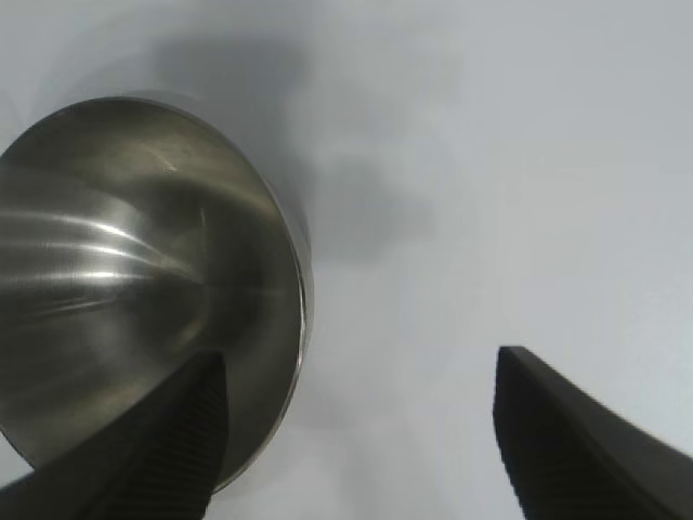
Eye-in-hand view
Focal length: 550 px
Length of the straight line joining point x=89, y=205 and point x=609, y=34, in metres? 0.31 m or so.
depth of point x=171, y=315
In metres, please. It's roughly 0.35 m from the lens.
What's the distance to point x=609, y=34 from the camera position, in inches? It's roughly 12 in from the lens.
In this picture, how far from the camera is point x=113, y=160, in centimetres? Close to 32 cm.
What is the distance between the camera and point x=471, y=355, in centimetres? It's roughly 32 cm from the lens.
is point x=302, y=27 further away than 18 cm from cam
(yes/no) yes
